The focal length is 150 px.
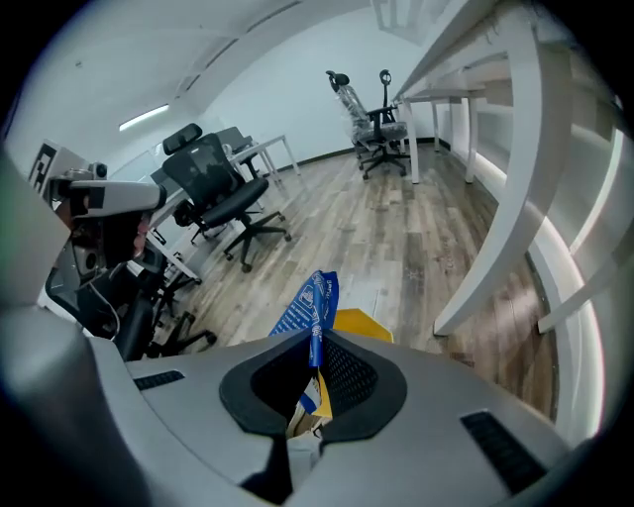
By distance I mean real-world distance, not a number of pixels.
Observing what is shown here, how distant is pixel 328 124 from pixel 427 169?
2092 millimetres

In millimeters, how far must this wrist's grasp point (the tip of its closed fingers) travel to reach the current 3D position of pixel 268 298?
772

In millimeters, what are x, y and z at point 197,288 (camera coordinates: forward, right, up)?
(1175, -1122, -296)

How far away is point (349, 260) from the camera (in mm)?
793

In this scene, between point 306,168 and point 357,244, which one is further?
point 306,168

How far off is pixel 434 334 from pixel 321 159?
11.232ft

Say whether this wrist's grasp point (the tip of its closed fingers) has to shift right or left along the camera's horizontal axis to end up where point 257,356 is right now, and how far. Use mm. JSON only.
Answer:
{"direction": "left", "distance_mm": 22}

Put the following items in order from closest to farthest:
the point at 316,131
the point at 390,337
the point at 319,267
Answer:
the point at 390,337, the point at 319,267, the point at 316,131

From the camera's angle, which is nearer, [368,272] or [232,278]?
[368,272]

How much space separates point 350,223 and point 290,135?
9.460 ft

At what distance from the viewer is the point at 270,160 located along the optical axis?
268.7 cm

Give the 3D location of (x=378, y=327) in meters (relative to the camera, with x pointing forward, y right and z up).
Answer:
(0.276, 0.125, -0.143)

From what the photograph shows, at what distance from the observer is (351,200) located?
4.065 feet

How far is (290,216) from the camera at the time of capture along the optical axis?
1425 mm

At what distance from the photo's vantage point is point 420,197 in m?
0.95

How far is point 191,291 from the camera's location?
1.18 metres

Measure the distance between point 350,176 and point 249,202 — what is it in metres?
1.29

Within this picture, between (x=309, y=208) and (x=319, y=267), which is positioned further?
(x=309, y=208)

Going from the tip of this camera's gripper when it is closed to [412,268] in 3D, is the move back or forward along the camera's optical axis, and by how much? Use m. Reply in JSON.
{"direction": "forward", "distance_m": 0.516}

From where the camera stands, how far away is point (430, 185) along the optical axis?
101.0 cm

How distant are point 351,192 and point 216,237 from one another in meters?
1.88

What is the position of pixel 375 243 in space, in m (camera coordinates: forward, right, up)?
(0.810, 0.330, 0.079)

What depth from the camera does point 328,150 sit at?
2.65m

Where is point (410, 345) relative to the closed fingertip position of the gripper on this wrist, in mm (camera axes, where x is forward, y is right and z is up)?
(324, 332, -254)

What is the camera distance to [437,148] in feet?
4.87

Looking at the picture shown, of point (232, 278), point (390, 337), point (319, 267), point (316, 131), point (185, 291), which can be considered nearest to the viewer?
point (390, 337)

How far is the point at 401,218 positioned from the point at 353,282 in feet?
1.81
